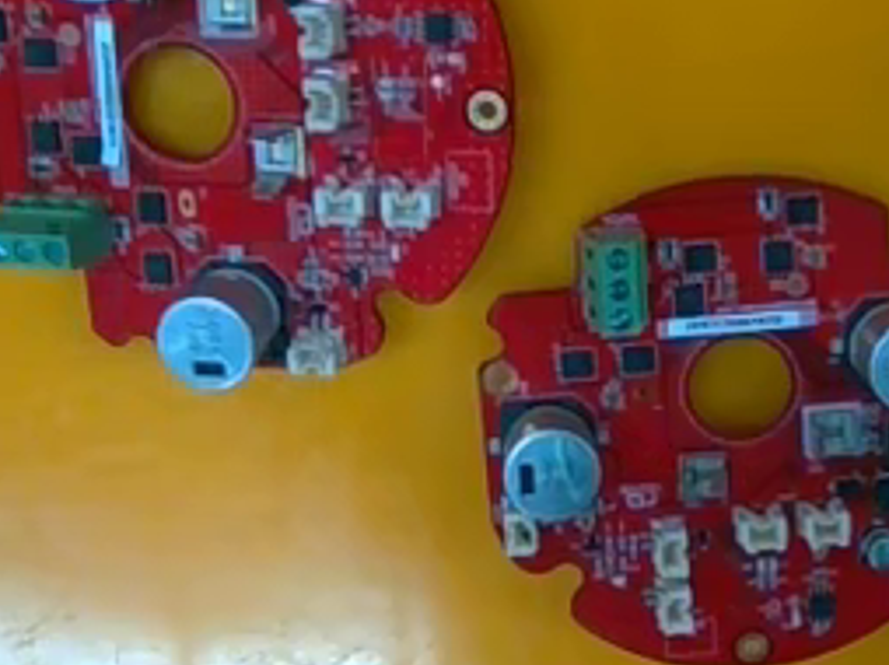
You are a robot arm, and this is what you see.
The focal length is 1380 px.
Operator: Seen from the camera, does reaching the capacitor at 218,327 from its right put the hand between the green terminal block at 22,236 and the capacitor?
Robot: No
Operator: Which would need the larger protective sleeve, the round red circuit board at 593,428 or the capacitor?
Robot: The round red circuit board
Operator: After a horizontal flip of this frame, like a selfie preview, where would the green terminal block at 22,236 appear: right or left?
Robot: Right
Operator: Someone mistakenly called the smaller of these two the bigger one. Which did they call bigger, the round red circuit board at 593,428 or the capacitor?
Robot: The capacitor
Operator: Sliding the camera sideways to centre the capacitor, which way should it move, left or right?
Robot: Left
